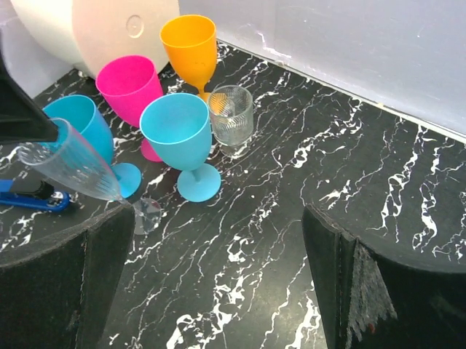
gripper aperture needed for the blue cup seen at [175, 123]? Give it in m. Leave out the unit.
0.072

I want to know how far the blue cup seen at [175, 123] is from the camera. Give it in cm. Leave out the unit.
40.0

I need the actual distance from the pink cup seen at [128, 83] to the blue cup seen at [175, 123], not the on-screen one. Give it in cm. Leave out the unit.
11.4

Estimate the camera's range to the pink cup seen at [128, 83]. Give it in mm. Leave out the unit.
439

